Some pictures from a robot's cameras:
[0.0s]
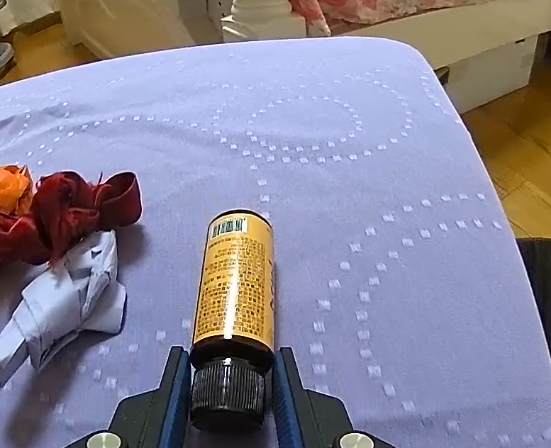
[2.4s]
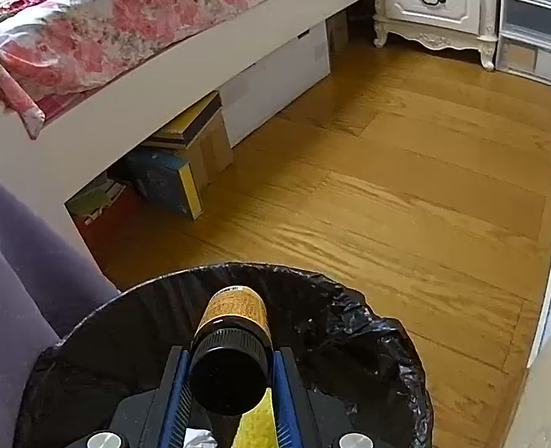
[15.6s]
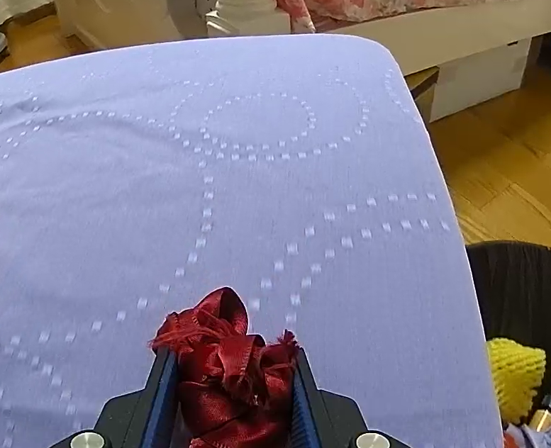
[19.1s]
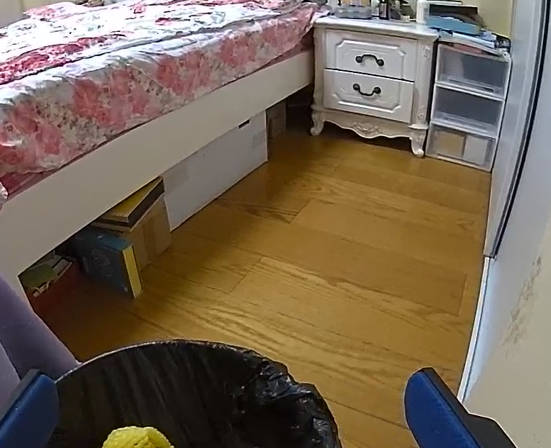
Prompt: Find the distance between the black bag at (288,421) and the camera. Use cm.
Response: Depth: 33.9 cm.

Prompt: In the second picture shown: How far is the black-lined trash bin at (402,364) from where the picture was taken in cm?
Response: 25.4 cm or so.

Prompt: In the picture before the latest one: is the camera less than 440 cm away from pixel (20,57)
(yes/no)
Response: yes

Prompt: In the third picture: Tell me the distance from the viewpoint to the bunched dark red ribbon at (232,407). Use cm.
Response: Estimated at 9.7 cm.

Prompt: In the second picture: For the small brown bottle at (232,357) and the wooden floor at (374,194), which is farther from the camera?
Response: The wooden floor, it's more distant.

